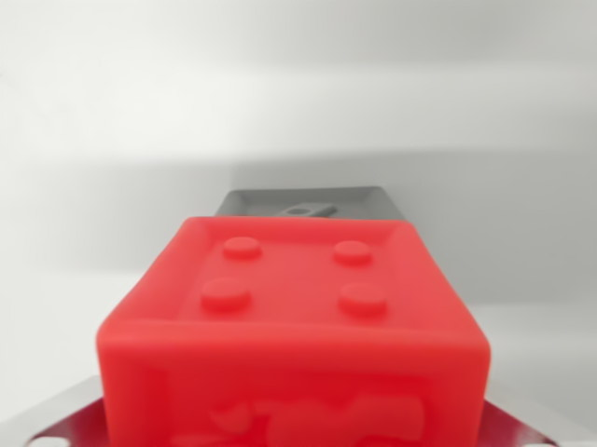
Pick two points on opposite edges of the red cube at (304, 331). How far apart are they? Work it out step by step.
Real span ≈ 5.6 cm
Opposite edges: (99, 331), (480, 331)
Span in pixels = 480 − 99 = 381 px
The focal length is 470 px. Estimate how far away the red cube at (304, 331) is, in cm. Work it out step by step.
Distance = focal length × real span / span in pixels = 470 × 5.6 / 381 = 6.9 cm
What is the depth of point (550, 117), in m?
0.158
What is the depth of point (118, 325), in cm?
6.9
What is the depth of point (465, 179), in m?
0.164
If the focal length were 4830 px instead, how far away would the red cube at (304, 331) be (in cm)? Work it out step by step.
Distance = focal length × real span / span in pixels = 4830 × 5.6 / 381 = 71.0 cm
